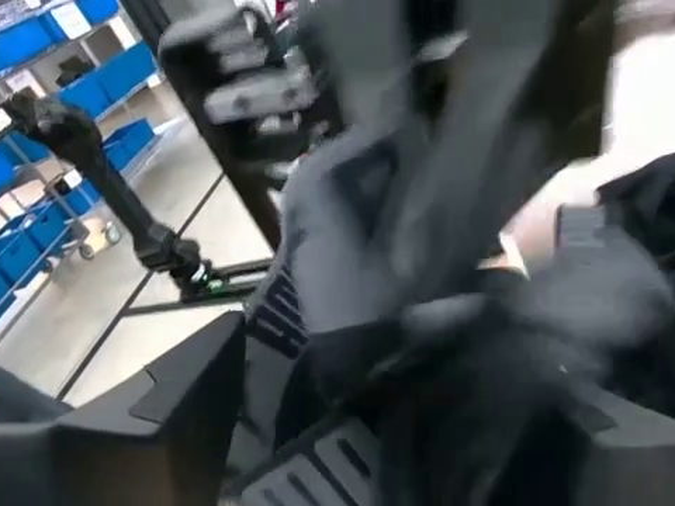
i need the depth for the point at (165,260)
(Unit: meters)
about 0.826 metres
Give me the depth of the point at (166,377). (Unit: meters)
about 0.069 metres
What's the as-the-crow-flies distance from the point at (165,260) to the point at (166,377) in meters?
about 0.814 metres
Guess how far the point at (6,391) is from the lens. (Unit: meters)
about 0.654 metres
How much distance separates the camera from the point at (114,190) in meters?
about 0.762 metres
